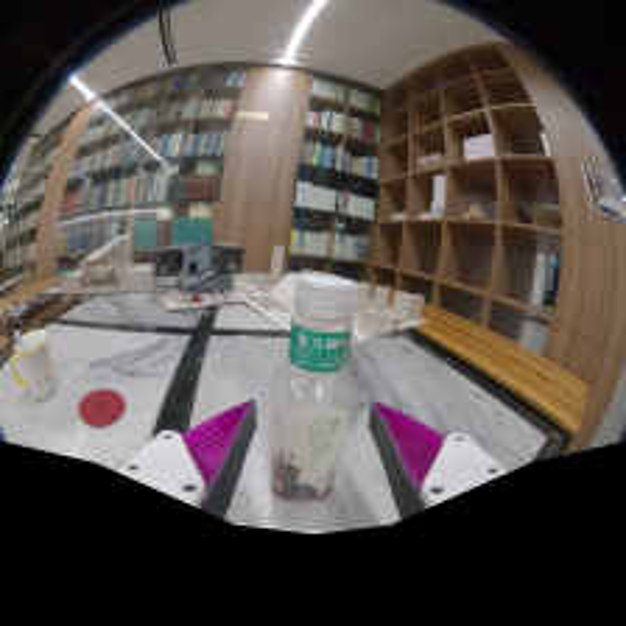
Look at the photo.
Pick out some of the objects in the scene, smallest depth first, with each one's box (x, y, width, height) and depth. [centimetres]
1. clear plastic bottle: [271, 274, 87, 226], 15.2 cm
2. white box: [464, 134, 31, 25], 121.5 cm
3. white box: [430, 176, 17, 36], 157.1 cm

